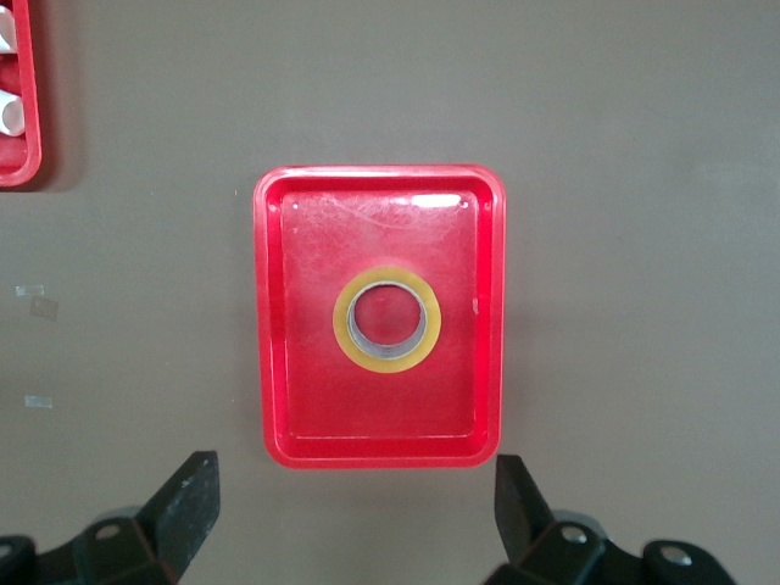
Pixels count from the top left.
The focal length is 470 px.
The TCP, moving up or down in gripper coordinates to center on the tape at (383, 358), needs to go 5 cm down.
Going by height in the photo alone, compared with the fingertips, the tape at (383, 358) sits higher.
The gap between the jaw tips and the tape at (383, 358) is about 33 cm.
